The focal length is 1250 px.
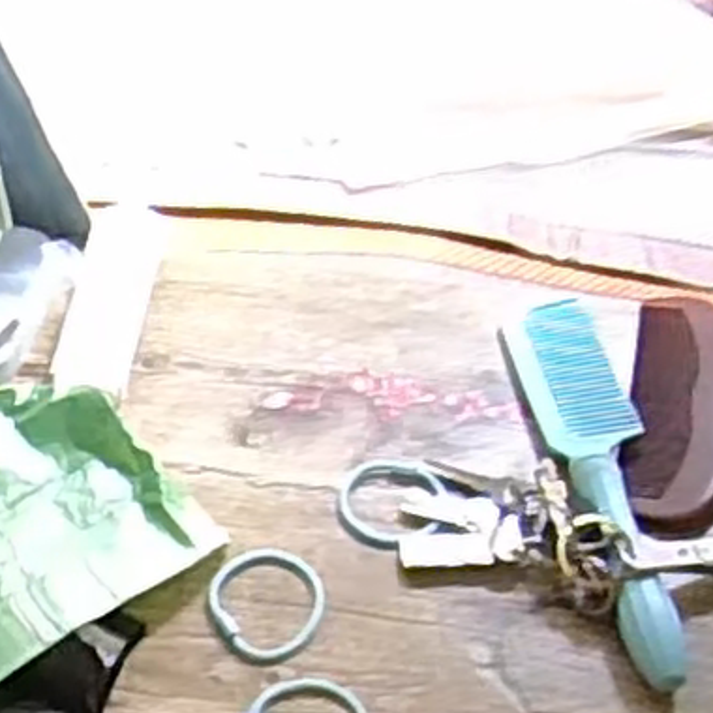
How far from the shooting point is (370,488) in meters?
0.58

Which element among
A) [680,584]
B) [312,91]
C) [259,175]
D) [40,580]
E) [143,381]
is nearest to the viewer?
[40,580]

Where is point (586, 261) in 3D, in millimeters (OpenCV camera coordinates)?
(175, -73, 981)

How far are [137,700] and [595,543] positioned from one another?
201 mm

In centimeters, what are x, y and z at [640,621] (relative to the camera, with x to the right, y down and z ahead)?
(11.3, 10.6, 52.0)

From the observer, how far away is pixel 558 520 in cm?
54.6

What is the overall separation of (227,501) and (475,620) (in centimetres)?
12.1

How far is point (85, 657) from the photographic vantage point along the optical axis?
47.8cm

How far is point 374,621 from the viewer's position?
0.53 m

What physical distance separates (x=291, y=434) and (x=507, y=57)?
662 mm

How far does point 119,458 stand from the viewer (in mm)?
556

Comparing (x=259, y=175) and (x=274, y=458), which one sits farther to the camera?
(x=259, y=175)

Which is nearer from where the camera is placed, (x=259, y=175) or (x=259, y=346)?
(x=259, y=346)

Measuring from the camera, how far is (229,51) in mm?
1120

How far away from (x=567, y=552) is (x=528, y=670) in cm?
5.2

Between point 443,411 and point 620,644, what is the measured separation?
0.14m

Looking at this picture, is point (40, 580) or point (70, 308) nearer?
point (40, 580)

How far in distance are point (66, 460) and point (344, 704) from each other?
0.16 metres

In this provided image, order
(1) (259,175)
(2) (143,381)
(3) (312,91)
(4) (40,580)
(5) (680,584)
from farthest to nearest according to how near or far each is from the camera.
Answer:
(3) (312,91) > (1) (259,175) > (2) (143,381) > (5) (680,584) > (4) (40,580)

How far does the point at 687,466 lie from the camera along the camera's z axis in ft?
1.95

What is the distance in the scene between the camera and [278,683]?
50.7cm

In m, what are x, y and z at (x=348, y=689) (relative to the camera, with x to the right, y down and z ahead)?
(-0.004, 0.133, 0.507)

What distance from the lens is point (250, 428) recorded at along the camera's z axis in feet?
1.98
